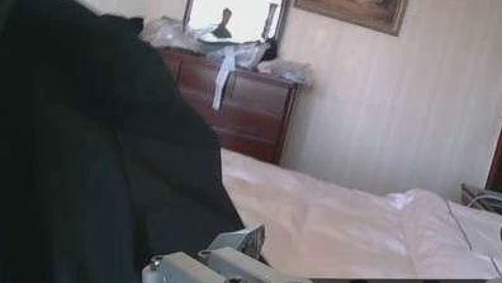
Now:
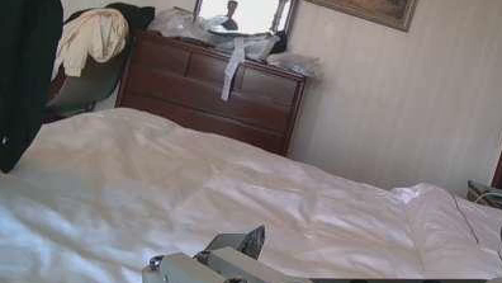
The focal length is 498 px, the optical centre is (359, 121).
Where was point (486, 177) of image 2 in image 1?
[479, 179]
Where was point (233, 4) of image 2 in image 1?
[228, 12]
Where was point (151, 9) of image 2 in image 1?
[140, 20]
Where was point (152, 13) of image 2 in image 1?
[141, 23]
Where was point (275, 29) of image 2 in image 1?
[266, 37]
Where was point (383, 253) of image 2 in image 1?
[375, 261]
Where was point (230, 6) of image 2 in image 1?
[224, 15]
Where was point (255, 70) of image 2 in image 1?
[246, 78]
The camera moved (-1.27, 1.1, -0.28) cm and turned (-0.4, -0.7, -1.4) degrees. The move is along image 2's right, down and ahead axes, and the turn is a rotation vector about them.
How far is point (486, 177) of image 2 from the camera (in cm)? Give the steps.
In image 1: (479, 179)
Lens distortion: small
With the camera's turn undone = (479, 179) rotated by (0.4, 0.7, 1.4) degrees = (484, 179)
Parallax in x = 484 - 486 = -2 px, too small to triangulate
Depth by eye ≈ 390.8 cm
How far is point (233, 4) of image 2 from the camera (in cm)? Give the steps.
In image 1: (228, 12)
Lens distortion: small
With the camera's turn undone = (228, 12) rotated by (0.4, 0.7, 1.4) degrees = (237, 6)
Parallax in x = 237 - 233 = 4 px, too small to triangulate
Depth by eye ≈ 363.6 cm
